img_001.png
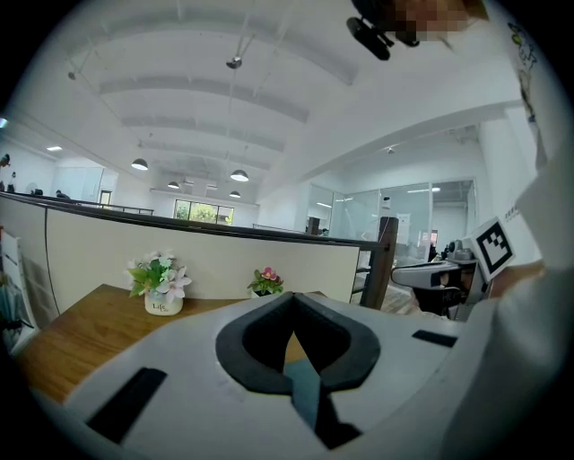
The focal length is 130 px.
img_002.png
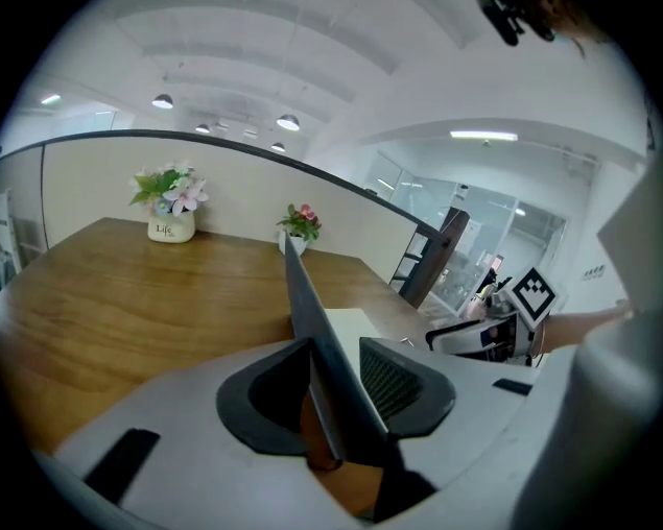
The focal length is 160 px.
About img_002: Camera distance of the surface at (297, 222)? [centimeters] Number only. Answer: 44
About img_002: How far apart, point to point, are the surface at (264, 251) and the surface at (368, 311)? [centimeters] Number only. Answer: 33
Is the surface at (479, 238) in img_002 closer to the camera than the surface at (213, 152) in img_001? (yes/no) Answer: yes
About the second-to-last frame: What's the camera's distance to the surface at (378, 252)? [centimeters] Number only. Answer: 106
